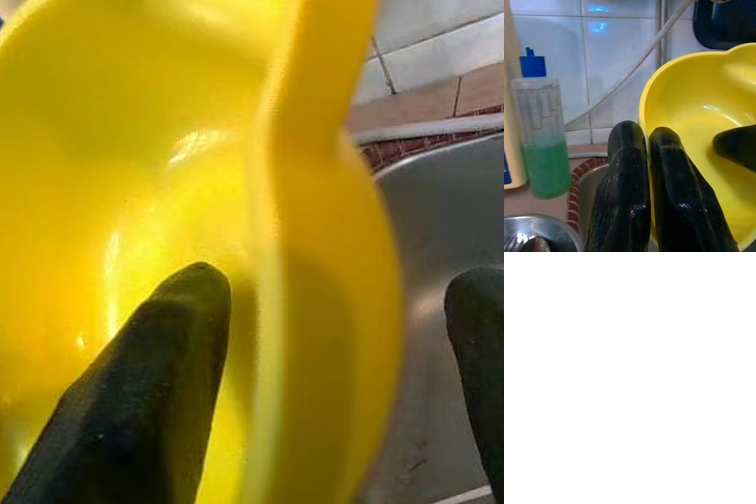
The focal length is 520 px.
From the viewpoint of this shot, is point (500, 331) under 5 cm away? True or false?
false
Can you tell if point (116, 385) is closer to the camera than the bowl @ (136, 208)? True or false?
true
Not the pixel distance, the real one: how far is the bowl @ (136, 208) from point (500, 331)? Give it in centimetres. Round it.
11
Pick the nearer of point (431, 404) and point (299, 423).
point (299, 423)
